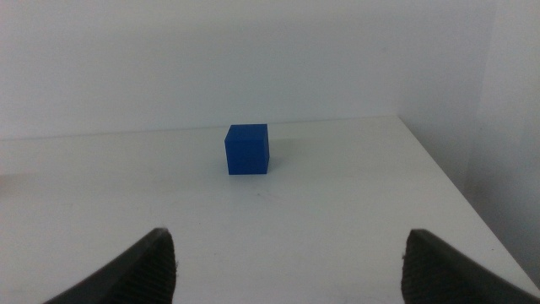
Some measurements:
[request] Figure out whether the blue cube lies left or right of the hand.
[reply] Left
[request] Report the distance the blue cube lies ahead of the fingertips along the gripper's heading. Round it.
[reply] 35 centimeters
